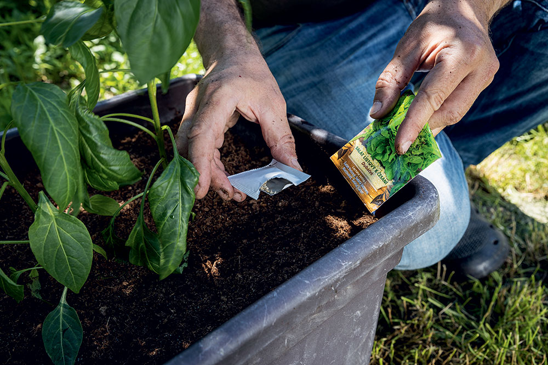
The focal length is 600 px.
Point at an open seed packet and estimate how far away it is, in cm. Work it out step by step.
Position in the image: (383, 158)
Edges: (353, 188), (427, 124)
Apparent span = √((427 - 353)² + (188 - 124)²) = 98 px
Actual span ≈ 10.3 cm
Distance from the camera = focal length × actual span / apparent span = 600 × 10.3 / 98 = 63.1 cm
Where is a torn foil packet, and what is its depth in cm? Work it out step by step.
Position in the image: (267, 179)
Edges: (231, 183), (309, 175)
Apparent span = √((309 - 231)² + (183 - 175)²) = 78 px
Actual span ≈ 8.7 cm
Distance from the camera = focal length × actual span / apparent span = 600 × 8.7 / 78 = 66.9 cm
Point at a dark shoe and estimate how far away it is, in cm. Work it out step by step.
Position in the image: (478, 249)
Edges: (462, 274), (492, 225)
Apparent span = √((492 - 462)² + (274 - 225)²) = 57 px
Actual span ≈ 9.5 cm
Distance from the camera = focal length × actual span / apparent span = 600 × 9.5 / 57 = 100.0 cm
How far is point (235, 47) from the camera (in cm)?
73.1
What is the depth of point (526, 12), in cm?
87.9
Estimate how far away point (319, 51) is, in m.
0.966
